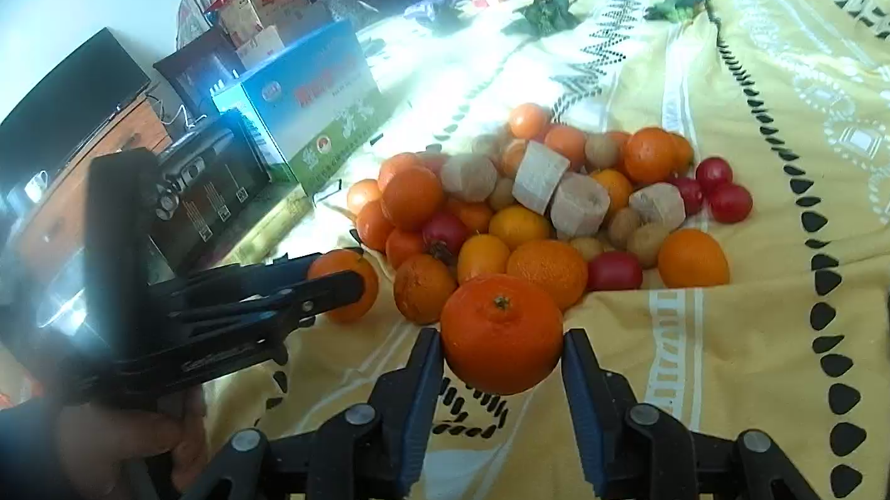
[request] Hey, how wide's the large orange at pixel (x=500, y=325)? Give it in cm. Just the number.
[reply] 3.7
[request] ok so the yellow patterned bedspread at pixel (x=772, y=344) and the large orange at pixel (x=500, y=325), which one is further away from the camera in this shot
[reply] yellow patterned bedspread
[request] Depth to the black box at pixel (x=211, y=172), please. Give it in cm. Just the number.
[reply] 29.4
